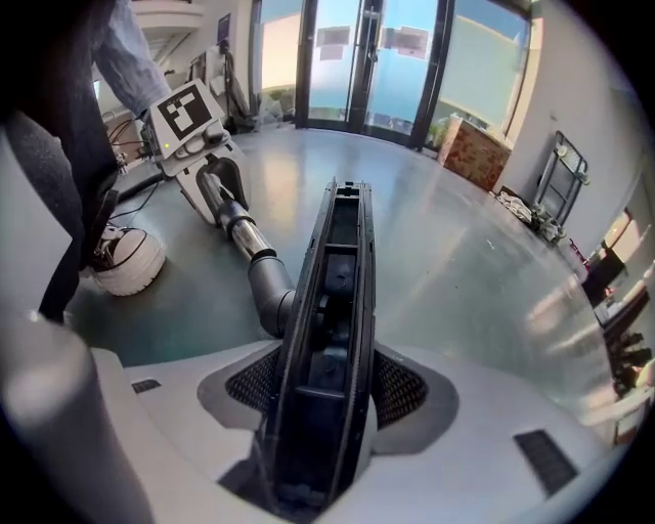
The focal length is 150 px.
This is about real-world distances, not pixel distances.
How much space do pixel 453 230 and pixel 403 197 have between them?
152 millimetres

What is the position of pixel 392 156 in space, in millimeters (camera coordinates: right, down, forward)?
(408, -689, 805)

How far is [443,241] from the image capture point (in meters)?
0.249

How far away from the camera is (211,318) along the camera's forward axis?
0.442 feet

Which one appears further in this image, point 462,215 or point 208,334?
point 462,215

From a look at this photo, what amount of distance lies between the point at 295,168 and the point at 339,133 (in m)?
1.589

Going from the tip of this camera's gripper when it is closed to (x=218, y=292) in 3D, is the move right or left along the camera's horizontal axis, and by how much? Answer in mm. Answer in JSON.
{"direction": "left", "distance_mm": 119}

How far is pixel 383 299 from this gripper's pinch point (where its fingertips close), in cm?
9.0

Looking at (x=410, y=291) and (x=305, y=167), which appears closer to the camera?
(x=410, y=291)

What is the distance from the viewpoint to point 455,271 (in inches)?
7.87

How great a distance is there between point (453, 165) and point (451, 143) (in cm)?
20.6

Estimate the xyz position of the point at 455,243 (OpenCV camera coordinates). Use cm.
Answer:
(25.3, -4.6, 25.1)

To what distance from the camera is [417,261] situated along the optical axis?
0.206 meters

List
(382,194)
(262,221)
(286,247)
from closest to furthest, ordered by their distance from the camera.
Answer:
(286,247) → (262,221) → (382,194)

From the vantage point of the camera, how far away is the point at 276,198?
0.951 feet

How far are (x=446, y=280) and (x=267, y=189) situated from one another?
0.380 meters

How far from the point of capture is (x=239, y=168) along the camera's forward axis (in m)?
0.196

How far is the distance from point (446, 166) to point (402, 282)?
1719mm

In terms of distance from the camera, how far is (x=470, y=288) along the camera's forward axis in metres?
0.180

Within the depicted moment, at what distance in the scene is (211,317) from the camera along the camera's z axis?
0.445 feet

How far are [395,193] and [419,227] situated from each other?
0.151 metres

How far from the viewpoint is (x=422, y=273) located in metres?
0.190

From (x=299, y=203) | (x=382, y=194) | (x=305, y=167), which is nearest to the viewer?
(x=299, y=203)

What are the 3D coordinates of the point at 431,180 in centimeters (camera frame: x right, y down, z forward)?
(46.1, -38.0, 55.8)

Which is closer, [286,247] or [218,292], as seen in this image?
[218,292]

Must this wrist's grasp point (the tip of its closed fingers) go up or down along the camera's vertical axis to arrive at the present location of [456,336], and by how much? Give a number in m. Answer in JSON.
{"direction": "down", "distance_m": 0.025}

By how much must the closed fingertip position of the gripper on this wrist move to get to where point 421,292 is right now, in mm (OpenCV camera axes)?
(122, -22, 64)
